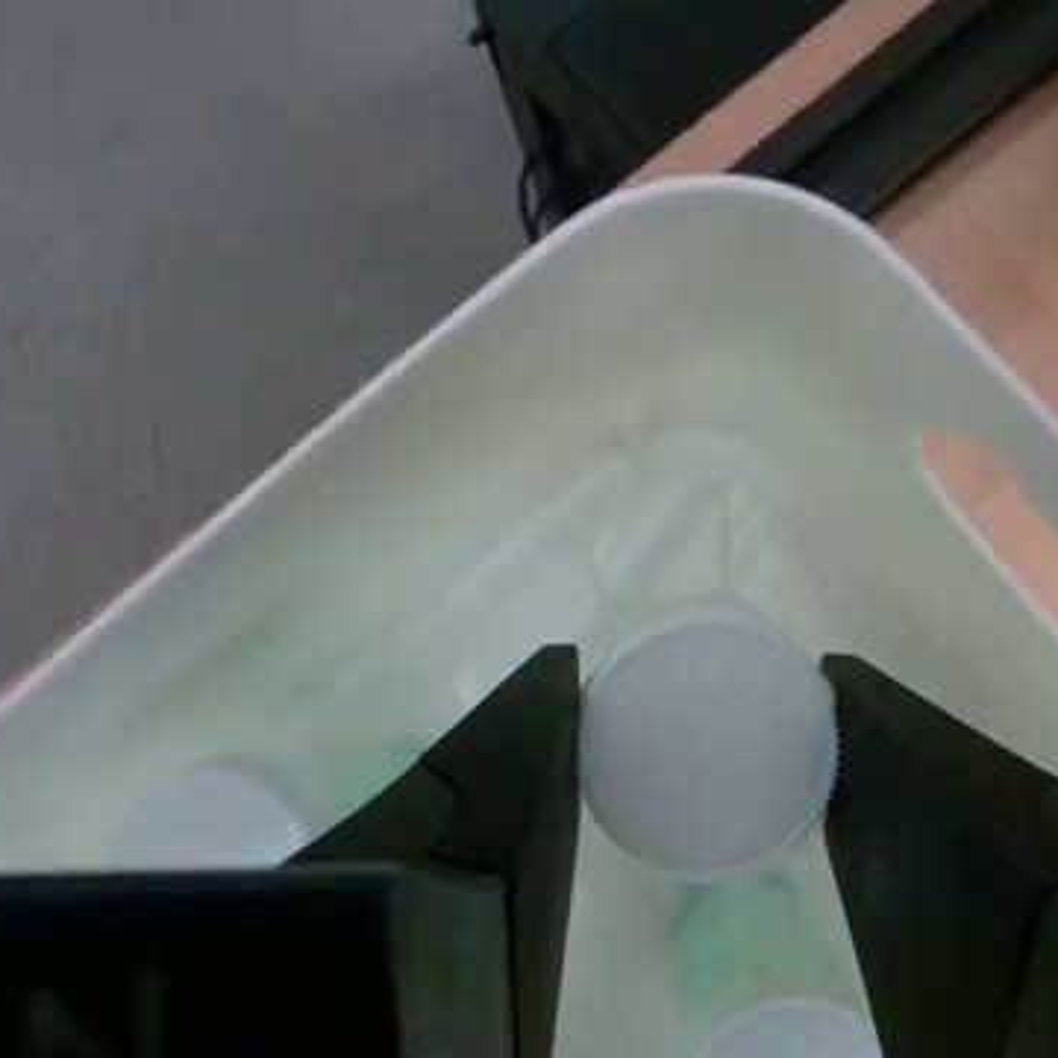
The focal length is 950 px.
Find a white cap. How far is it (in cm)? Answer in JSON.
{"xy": [706, 730], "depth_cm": 8.9}
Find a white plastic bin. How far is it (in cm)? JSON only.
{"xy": [627, 454], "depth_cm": 17.4}
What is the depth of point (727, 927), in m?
0.167
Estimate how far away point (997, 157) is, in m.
0.180
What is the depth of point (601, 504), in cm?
17.5
